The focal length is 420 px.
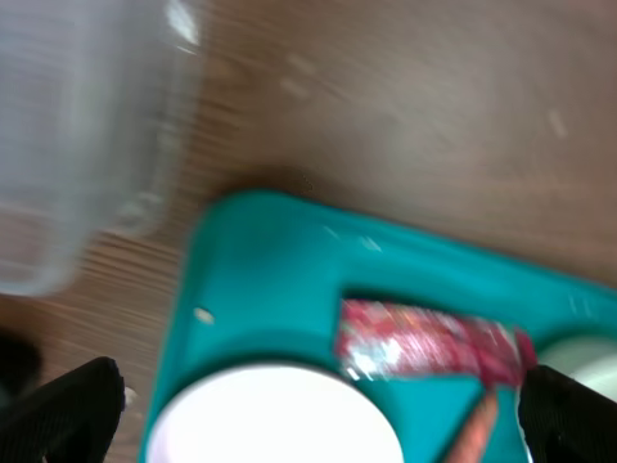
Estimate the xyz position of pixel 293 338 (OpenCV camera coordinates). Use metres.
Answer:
(-0.010, 0.076, 0.295)

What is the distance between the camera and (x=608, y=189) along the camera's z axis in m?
0.263

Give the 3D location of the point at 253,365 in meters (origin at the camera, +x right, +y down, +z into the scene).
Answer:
(-0.038, 0.094, 0.292)

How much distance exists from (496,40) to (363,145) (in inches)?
3.87

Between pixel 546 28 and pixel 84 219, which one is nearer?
pixel 546 28

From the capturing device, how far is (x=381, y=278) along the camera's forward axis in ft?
0.920

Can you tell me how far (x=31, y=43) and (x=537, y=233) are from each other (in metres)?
0.332

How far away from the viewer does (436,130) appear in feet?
0.836

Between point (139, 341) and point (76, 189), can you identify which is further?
point (139, 341)

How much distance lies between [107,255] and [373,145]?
0.619ft

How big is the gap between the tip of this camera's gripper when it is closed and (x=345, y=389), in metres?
0.210

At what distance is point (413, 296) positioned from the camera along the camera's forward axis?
0.931ft

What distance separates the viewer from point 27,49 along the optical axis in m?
0.244

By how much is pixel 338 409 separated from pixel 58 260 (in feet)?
0.721

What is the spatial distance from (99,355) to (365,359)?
191 mm

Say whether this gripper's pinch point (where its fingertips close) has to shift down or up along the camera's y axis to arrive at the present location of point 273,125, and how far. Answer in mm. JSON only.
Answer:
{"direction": "up", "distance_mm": 99}

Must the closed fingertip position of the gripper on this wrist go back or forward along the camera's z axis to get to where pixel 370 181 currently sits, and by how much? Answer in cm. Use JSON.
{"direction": "forward", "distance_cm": 17.0}

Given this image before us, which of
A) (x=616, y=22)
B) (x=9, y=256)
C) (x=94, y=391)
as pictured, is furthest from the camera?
(x=9, y=256)

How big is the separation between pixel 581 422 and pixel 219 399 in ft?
0.893

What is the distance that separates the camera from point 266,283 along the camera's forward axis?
28.2 centimetres

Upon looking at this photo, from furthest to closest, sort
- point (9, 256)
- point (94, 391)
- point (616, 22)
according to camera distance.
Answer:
point (9, 256) > point (616, 22) > point (94, 391)

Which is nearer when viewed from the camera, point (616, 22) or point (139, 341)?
point (616, 22)

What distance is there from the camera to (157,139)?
0.256 meters

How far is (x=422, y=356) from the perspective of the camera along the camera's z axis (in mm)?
291

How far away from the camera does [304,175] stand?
0.264 metres

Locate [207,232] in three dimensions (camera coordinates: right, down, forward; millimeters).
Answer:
(-64, 0, 270)

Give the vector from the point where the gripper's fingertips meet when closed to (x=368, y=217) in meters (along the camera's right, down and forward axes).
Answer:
(0.036, -0.043, 0.174)
